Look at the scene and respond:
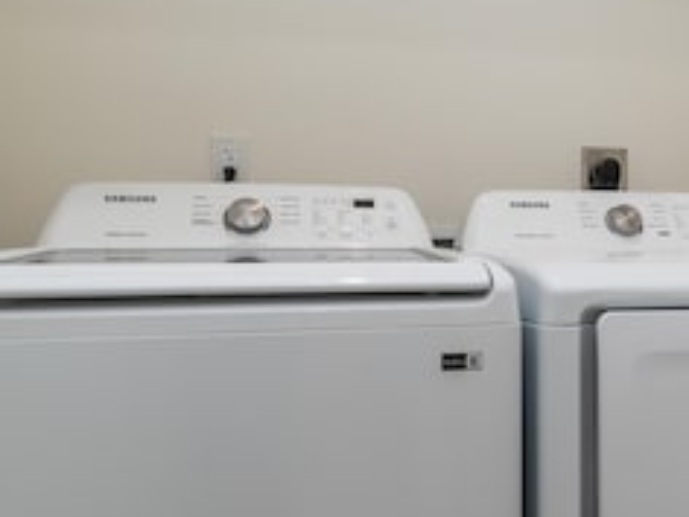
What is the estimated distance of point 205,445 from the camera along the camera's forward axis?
3.00 feet

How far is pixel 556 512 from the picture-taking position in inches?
36.0

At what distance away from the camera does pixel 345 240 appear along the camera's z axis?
1372 millimetres

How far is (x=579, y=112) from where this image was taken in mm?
1791

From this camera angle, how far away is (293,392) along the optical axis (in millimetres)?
916

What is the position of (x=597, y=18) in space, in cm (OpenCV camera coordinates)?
(60, -57, 179)

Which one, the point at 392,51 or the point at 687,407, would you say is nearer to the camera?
the point at 687,407

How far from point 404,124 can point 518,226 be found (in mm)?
479

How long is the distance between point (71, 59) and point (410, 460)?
1.20m

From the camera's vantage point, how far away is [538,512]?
0.93 meters

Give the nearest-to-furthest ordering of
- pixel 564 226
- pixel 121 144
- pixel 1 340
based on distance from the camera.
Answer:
pixel 1 340 → pixel 564 226 → pixel 121 144

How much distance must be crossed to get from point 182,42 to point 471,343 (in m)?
1.10

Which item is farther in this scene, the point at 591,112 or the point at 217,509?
the point at 591,112

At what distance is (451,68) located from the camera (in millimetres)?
1773

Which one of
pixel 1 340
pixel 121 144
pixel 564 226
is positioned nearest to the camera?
pixel 1 340

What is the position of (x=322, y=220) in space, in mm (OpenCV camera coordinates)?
(-24, -65, 1385)

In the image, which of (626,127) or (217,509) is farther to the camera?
(626,127)

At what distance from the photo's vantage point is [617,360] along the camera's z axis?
2.98ft

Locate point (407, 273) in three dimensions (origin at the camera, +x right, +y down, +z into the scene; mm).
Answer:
(82, 17, 949)

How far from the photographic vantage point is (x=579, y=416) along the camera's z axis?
921mm

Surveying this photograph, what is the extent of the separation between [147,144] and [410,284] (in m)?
0.98

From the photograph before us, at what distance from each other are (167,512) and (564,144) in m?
1.25

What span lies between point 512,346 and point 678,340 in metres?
0.21
